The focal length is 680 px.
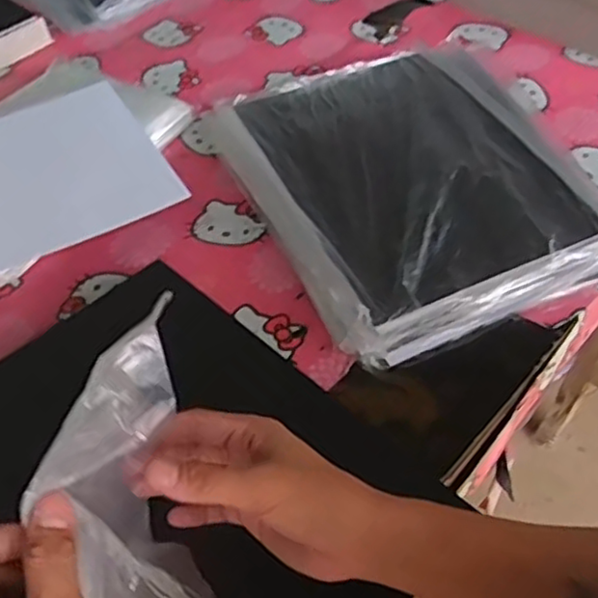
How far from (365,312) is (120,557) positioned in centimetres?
30.0

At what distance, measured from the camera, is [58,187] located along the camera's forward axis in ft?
2.483

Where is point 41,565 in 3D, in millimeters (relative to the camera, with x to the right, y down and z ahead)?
(-110, 115, 296)

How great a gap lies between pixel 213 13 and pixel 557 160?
2.067ft

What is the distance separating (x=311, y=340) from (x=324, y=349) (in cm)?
1.6

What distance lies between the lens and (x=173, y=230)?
0.739 m

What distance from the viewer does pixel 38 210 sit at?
744mm

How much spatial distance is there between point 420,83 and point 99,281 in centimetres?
44.0

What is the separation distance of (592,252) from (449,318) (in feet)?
0.527

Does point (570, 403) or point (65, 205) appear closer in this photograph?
point (65, 205)

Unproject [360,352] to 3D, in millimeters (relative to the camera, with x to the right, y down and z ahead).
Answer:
(54, 47, 590)

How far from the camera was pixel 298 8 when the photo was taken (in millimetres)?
1072

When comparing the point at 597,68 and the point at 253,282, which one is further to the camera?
the point at 597,68

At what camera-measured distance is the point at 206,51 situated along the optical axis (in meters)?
1.006

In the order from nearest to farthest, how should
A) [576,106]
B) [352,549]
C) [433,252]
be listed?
[352,549], [433,252], [576,106]

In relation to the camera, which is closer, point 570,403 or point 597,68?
point 597,68

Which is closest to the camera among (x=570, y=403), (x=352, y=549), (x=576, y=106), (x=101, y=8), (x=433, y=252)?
(x=352, y=549)

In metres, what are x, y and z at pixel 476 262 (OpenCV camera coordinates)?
(0.167, -0.034, 0.627)

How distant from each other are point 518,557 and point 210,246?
18.27 inches

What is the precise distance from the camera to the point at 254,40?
101.0 centimetres

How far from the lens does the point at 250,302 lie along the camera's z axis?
665 mm

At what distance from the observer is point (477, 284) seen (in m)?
0.609

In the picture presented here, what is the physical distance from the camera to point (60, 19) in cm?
107.2
